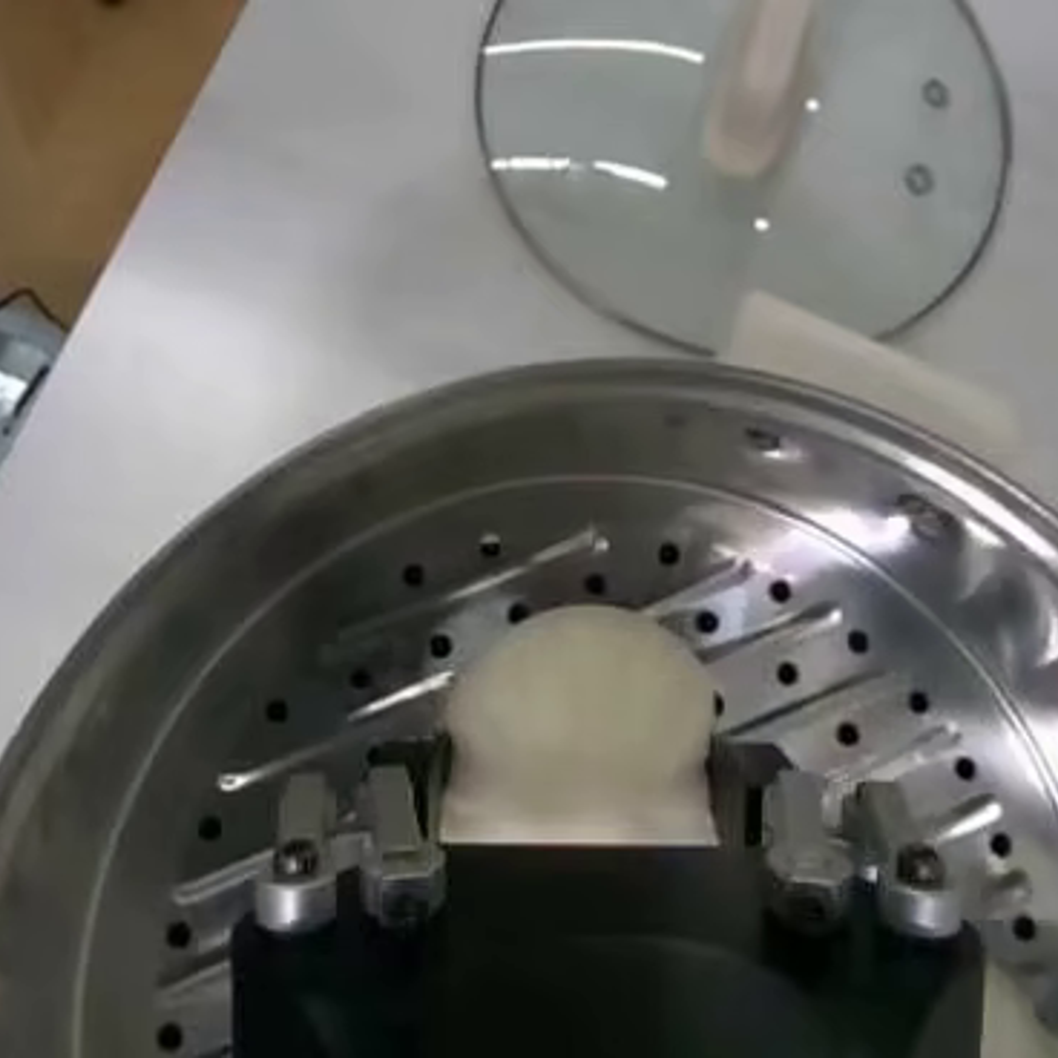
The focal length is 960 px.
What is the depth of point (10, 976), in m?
0.204
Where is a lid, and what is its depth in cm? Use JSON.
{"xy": [740, 145], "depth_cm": 45.1}
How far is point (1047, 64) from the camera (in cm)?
52.1
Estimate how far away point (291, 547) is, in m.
0.244
